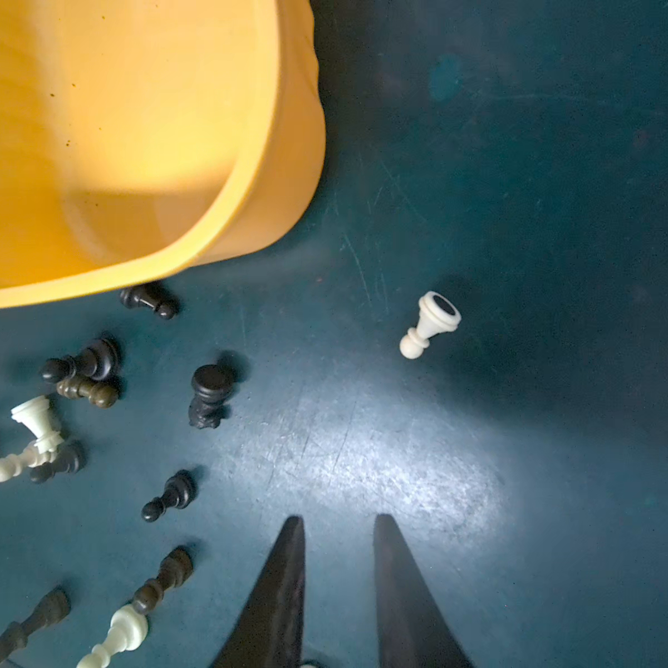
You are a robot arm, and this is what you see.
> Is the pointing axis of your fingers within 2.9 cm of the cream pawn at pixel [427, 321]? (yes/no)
no
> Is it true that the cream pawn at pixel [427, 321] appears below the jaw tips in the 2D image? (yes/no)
no
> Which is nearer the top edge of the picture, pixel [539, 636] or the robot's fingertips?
the robot's fingertips
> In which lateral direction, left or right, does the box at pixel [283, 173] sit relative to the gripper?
left
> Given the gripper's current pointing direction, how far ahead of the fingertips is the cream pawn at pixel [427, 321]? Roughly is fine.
0.06 m
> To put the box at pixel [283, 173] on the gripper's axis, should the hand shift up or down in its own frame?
up
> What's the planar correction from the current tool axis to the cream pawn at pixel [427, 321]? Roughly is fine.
right 0.04 m and up 0.03 m
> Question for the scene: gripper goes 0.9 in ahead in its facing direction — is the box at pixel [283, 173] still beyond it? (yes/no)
yes
